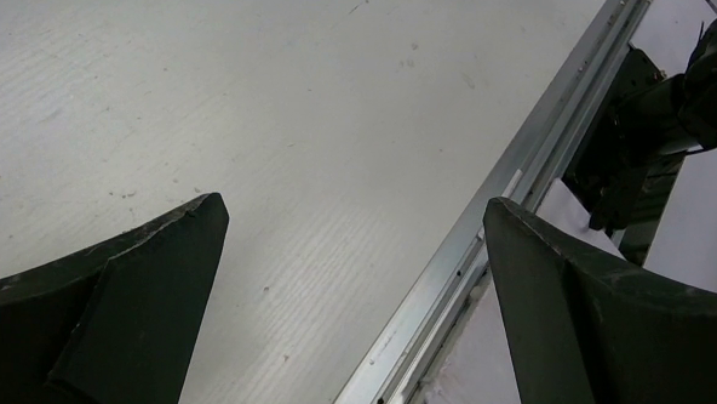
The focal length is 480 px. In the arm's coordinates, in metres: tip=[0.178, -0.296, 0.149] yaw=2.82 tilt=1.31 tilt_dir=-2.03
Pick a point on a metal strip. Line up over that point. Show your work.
Metal strip: pixel (372, 400)
Where the gripper would land: (248, 265)
Error right in the picture ≈ 0.080 m
Error up in the picture ≈ -0.069 m
Picture right, in the arm's axes = (cos(yaw), sin(yaw)) = (cos(2.82), sin(2.82)) = (-0.949, 0.316)
Picture up, in the arm's axes = (-sin(yaw), cos(yaw)) = (-0.316, -0.949)
Move = error right × picture right + error up × picture up = 0.080 × (-0.949, 0.316) + (-0.069) × (-0.316, -0.949) = (-0.054, 0.091) m
Target = tip + move = (0.178, -0.296) + (-0.054, 0.091) = (0.124, -0.205) m
Length of the move = √((-0.054)² + 0.091²) = 0.106 m
Lined up before moving (within 0.02 m)? 0.106 ≥ 0.02, so no
